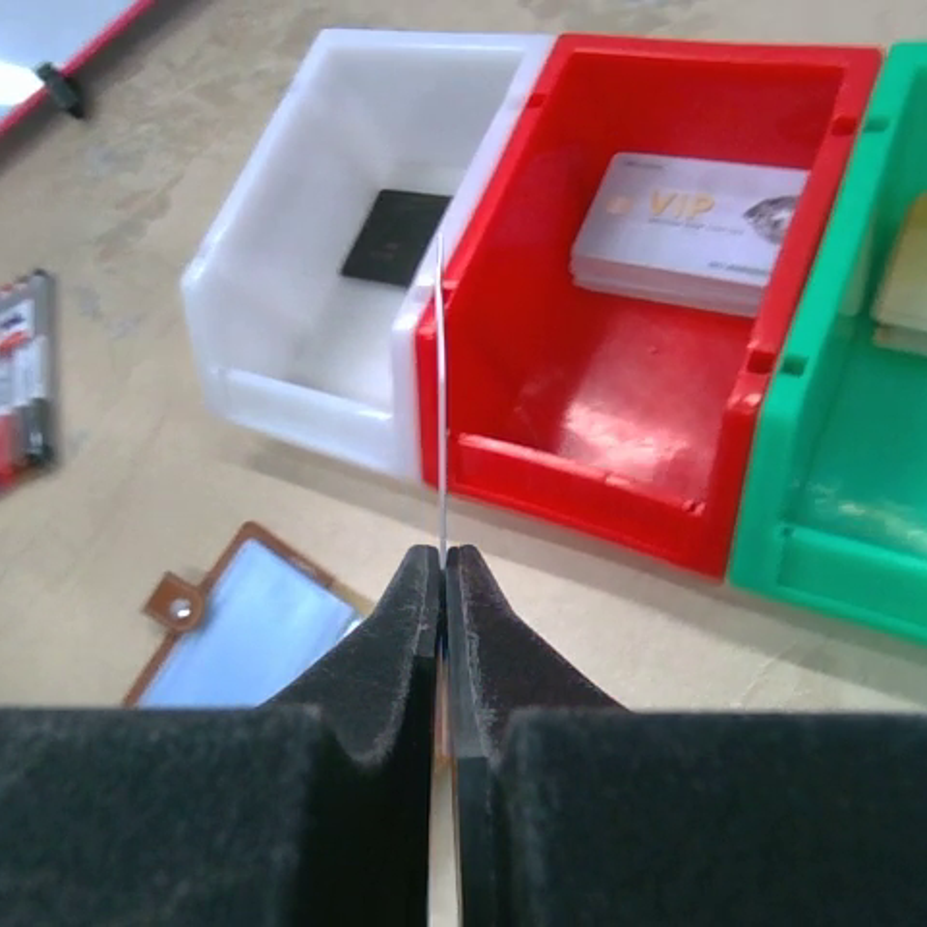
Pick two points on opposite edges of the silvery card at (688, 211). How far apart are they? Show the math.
True size ~ 6.2 cm
Opposite edges: (673, 303), (698, 158)
Size in pixels = sqrt((698 - 673)**2 + (303 - 158)**2) = 147 px
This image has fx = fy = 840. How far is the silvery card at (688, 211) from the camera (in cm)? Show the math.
Depth = focal length * true size / size in pixels = 840 * 6.2 / 147 = 35.4 cm
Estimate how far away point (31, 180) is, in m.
0.565
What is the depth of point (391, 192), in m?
0.436
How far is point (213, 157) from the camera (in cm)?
50.3
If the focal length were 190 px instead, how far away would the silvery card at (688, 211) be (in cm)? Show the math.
Depth = focal length * true size / size in pixels = 190 * 6.2 / 147 = 8.0 cm
